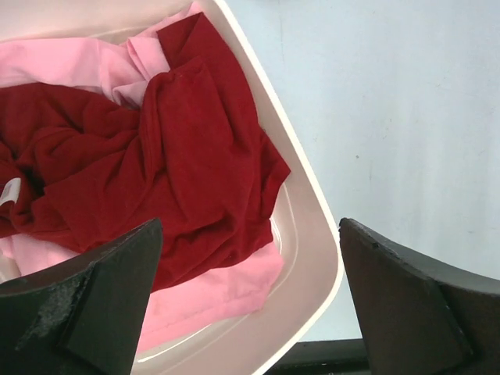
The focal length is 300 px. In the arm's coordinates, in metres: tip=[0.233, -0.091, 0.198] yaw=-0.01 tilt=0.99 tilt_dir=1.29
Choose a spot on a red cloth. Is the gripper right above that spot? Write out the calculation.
Red cloth: pixel (191, 162)
Spot straight below the gripper: (197, 215)
Gap right in the image ≈ -0.006 m
Gap up in the image ≈ 0.044 m
Image right, in the arm's axes = (cos(yaw), sin(yaw)) = (cos(-0.01), sin(-0.01)) = (1.000, -0.010)
Image up, in the arm's axes = (-sin(yaw), cos(yaw)) = (0.010, 1.000)
Move = gap right · image right + gap up · image up = -0.006 · (1.000, -0.010) + 0.044 · (0.010, 1.000) = (-0.006, 0.044) m
Goal = tip + move = (0.233, -0.091) + (-0.006, 0.044) = (0.227, -0.047) m
Length of the move = √((-0.006)² + 0.044²) = 0.044 m
Lined up (within 0.02 m)? 0.044 ≥ 0.02, so no
